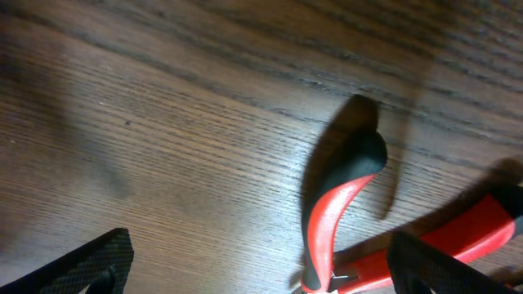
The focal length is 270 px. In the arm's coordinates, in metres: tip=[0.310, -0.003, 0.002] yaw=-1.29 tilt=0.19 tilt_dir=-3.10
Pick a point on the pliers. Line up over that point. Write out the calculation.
Pliers: pixel (478, 232)
Spot straight below the gripper: (260, 214)
Offset right in the image ≈ 0.073 m
Offset up in the image ≈ 0.009 m (measured in the arm's xy plane; from this camera angle, the point appears below the landing spot)
Image right, in the arm's axes = (cos(yaw), sin(yaw)) = (cos(-1.29), sin(-1.29)) = (0.277, -0.961)
Image up, in the arm's axes = (-sin(yaw), cos(yaw)) = (0.961, 0.277)
Move = offset right · image right + offset up · image up = 0.073 · (0.277, -0.961) + 0.009 · (0.961, 0.277) = (0.029, -0.068) m
Goal = tip + move = (0.310, -0.003) + (0.029, -0.068) = (0.339, -0.071) m
Length of the move = √(0.029² + (-0.068)²) = 0.074 m
Lined up to begin with (within 0.02 m)? 0.074 ≥ 0.02, so no
